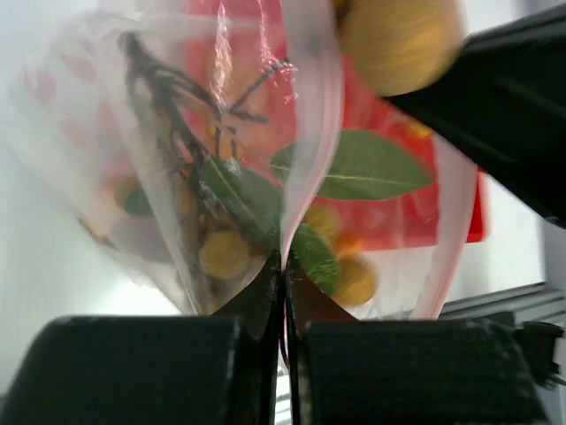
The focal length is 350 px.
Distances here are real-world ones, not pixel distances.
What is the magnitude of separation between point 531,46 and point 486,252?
0.657m

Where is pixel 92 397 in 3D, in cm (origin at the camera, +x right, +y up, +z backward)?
(-1.6, -1.5, -2.8)

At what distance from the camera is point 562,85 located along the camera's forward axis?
9.9 centimetres

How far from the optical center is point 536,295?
0.731 metres

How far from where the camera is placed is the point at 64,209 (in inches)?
9.21

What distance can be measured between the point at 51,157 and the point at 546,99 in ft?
0.897

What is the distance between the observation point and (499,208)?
2.272ft

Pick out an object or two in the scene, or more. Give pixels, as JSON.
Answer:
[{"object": "pinkish zipper", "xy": [314, 133]}]

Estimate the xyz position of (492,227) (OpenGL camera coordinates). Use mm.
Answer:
(419, -27, -674)

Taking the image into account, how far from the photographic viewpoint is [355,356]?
3.1cm

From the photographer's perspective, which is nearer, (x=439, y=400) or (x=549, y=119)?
(x=439, y=400)

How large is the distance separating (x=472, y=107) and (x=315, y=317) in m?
0.091

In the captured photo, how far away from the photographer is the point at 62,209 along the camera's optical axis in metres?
0.234

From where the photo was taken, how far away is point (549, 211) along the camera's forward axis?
0.390 ft

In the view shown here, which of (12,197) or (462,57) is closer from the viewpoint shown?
(462,57)

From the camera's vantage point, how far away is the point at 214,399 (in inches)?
1.18
